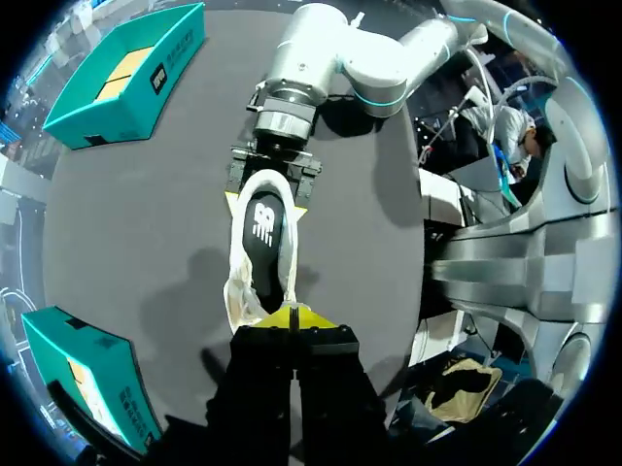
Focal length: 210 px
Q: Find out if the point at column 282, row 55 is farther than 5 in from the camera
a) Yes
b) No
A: a
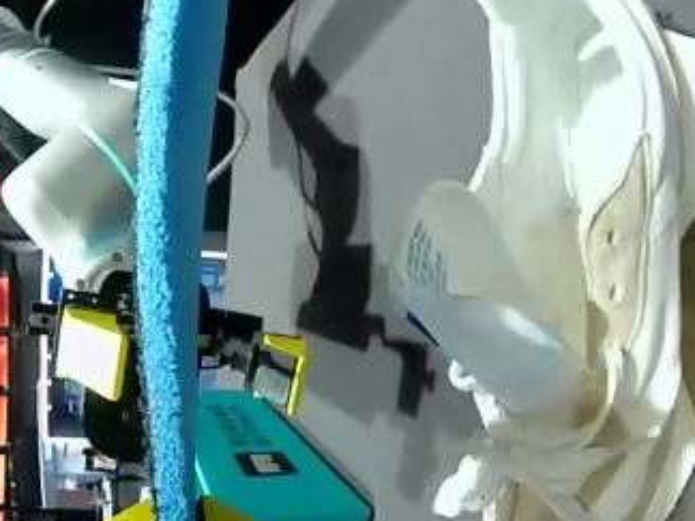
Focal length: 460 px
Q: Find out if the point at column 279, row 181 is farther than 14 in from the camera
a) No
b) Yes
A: b
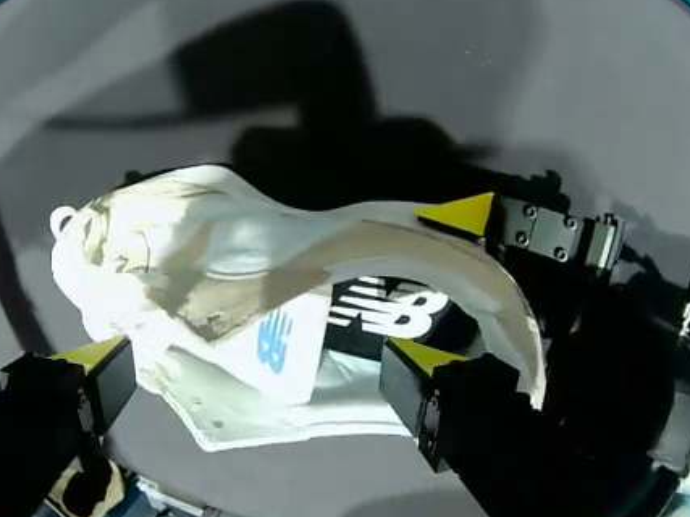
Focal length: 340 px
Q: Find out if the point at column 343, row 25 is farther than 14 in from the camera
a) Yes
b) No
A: b
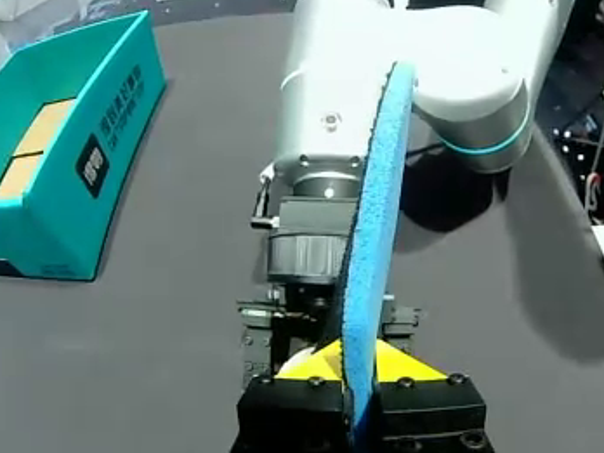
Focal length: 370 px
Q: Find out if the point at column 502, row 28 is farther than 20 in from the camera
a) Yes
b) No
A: b
